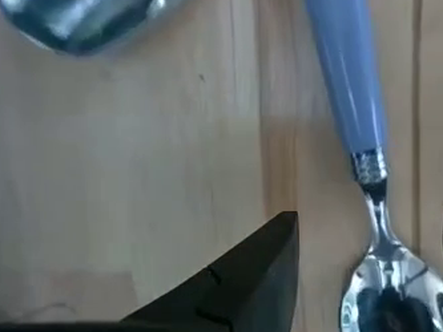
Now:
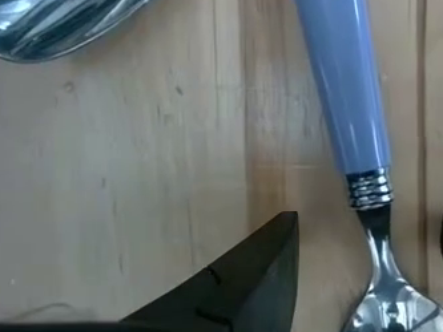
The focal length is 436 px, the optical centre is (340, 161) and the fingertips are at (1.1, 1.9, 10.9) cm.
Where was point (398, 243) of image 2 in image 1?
[394, 207]
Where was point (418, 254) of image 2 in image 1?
[412, 217]
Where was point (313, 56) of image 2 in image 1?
[319, 47]
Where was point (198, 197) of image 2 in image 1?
[220, 173]
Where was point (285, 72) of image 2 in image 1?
[295, 58]
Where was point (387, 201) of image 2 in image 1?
[385, 175]
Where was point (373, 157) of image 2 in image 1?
[373, 138]
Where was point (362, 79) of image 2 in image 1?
[363, 67]
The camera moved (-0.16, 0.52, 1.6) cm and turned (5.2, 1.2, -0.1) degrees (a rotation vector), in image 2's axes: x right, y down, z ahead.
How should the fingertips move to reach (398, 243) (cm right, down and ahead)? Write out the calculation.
Same point in image 1: (394, 207)
Lens distortion: small
With the camera's turn undone = (394, 207) rotated by (-5.2, -1.2, 0.1) degrees = (385, 247)
Shift in x = 385 - 398 = -13 px
Pixels from centre = 385 - 340 = 45 px
Depth = (focal length * move right - pixels from centre * move ahead) / shift = (436 * (-0.16) - 45 * 1.6) / (-13) = (-69.76 - 72) / (-13) = -141.76 / (-13) = 10.9 cm
Right of the camera = (x - centre x) * depth / focal length = (398 - 340) * 10.9 / 436 = 1.5 cm
Down from the camera = (y - centre y) * depth / focal length = (243 - 161) * 10.9 / 436 = 2.1 cm
Offset = (right, down, depth) - fingertips = (1.5, 2.1, 10.9) - (1.1, 1.9, 10.9) = (0.4, 0.2, 0.0) cm
Would the fingertips close on that exact spot? yes
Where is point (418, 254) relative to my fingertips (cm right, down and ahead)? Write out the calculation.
Same point in image 1: (412, 217)
Lens distortion: small
With the camera's turn undone = (412, 217) rotated by (-5.2, -1.2, 0.1) degrees = (404, 258)
Shift in x = 404 - 418 = -14 px
Pixels from centre = 404 - 340 = 64 px
Depth = (focal length * move right - pixels from centre * move ahead) / shift = (436 * (-0.16) - 64 * 1.6) / (-14) = (-69.76 - 102.4) / (-14) = -172.16 / (-14) = 12.3 cm
Right of the camera = (x - centre x) * depth / focal length = (418 - 340) * 12.3 / 436 = 2.2 cm
Down from the camera = (y - centre y) * depth / focal length = (254 - 161) * 12.3 / 436 = 2.6 cm
Offset = (right, down, depth) - fingertips = (2.2, 2.6, 12.3) - (1.1, 1.9, 10.9) = (1.1, 0.7, 1.4) cm
Would the fingertips close on that exact spot? maybe
